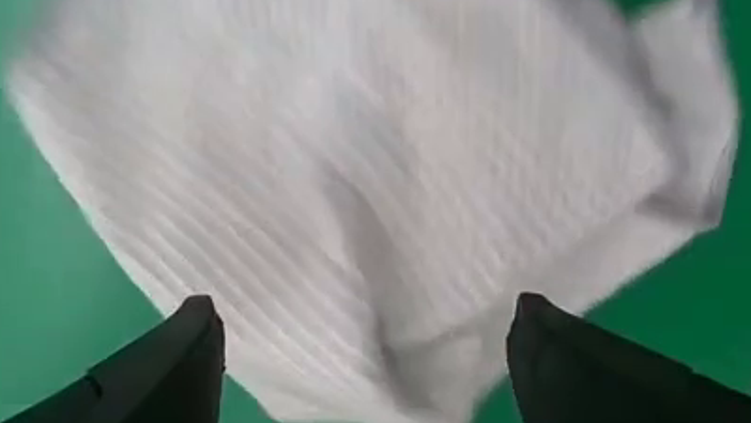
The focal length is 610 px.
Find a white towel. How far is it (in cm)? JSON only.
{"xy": [370, 132], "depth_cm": 22.0}
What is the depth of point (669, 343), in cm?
29.7
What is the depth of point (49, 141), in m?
0.226
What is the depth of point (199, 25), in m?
0.222
